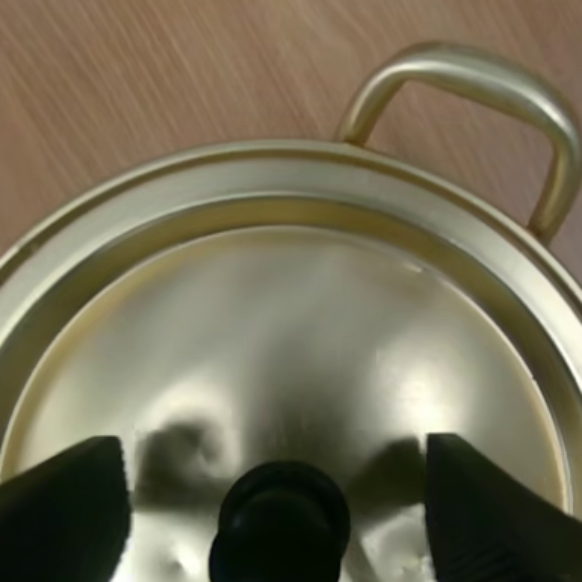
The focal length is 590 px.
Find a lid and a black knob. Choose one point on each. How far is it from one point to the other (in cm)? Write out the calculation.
Lid: pixel (298, 324), depth ≈ 14.0 cm
Black knob: pixel (281, 543), depth ≈ 10.6 cm
Offset in the image plane ≈ 3.9 cm
Depth offset = 14.0 − 10.6 = 3.4 cm
Distance = √(offset in the image plane² + depth offset²) = √(3.9² + 3.4²) = 5.2 cm
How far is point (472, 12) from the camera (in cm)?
21.1
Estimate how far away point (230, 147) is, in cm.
13.6
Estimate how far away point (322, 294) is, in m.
0.140
